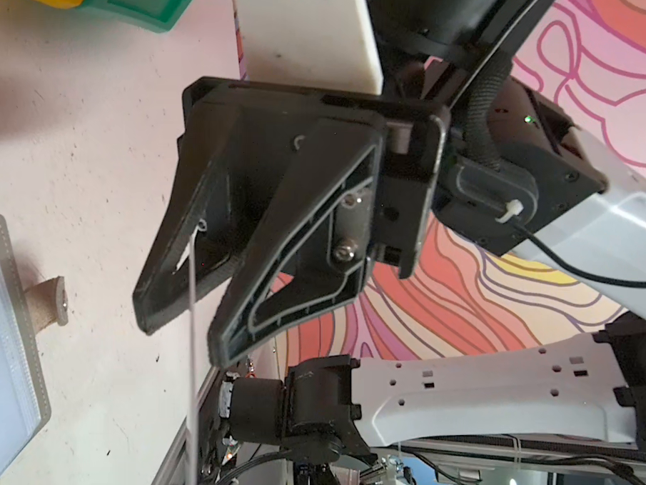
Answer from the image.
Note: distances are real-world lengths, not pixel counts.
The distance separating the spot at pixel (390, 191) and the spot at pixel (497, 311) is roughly 655 mm.
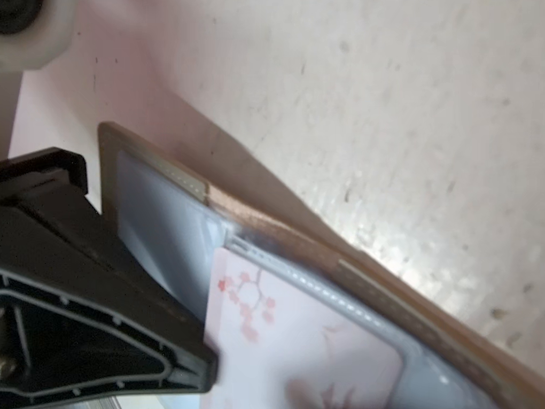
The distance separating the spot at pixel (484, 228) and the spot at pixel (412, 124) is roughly 22 mm.
